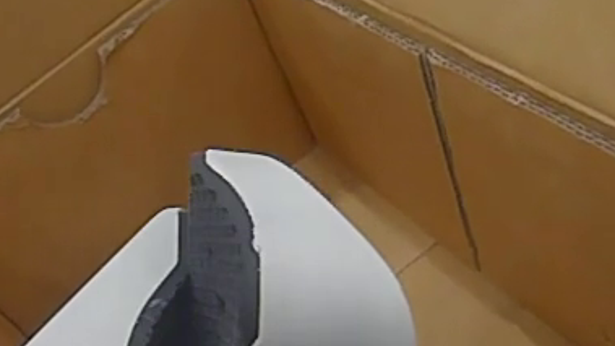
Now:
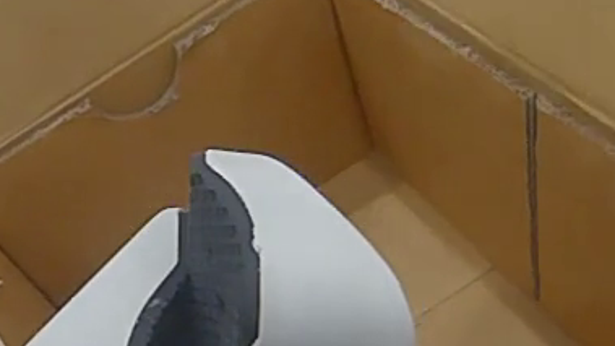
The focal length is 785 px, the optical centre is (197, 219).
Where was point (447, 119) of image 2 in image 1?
[365, 95]
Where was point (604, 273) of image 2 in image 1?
[524, 224]
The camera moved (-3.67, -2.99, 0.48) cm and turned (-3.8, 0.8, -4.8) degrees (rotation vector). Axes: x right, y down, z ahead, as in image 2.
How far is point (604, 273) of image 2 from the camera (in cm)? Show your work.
In image 1: (524, 224)
Lens distortion: too large to triangulate
Estimated depth ≈ 31.2 cm
